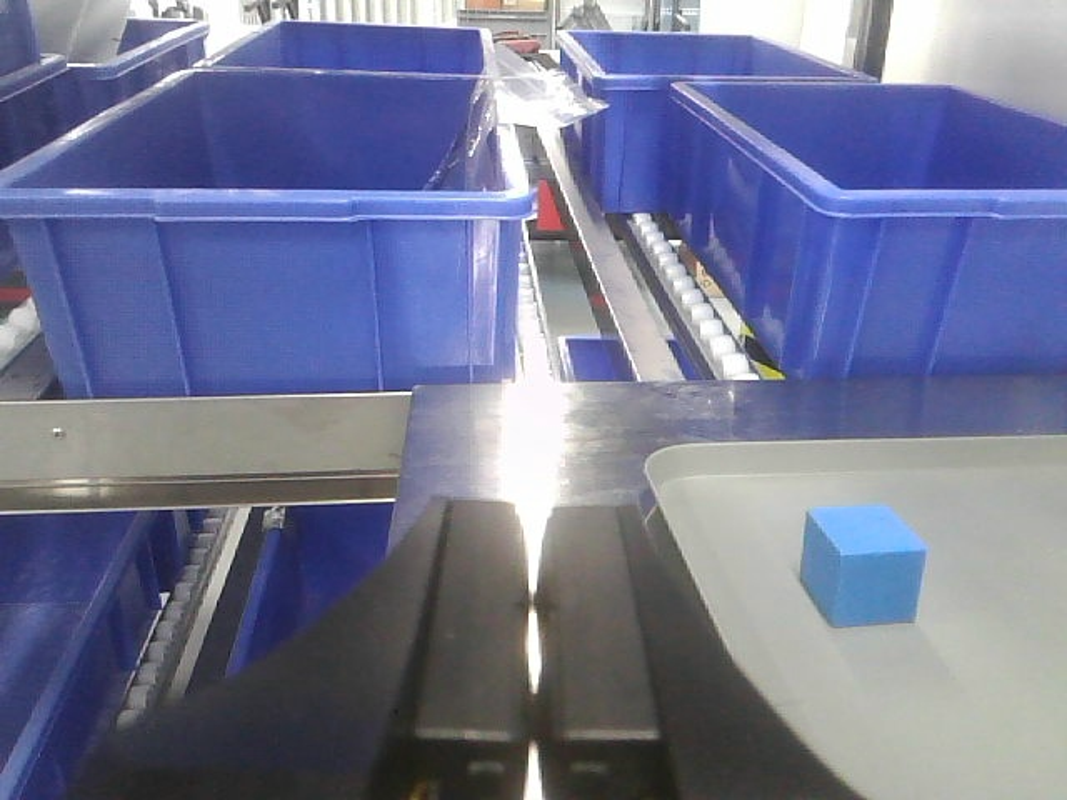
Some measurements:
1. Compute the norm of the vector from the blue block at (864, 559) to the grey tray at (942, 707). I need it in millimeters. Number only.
55
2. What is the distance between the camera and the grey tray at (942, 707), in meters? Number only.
0.29
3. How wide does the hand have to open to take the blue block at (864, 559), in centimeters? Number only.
5
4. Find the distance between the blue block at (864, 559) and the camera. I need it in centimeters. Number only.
32
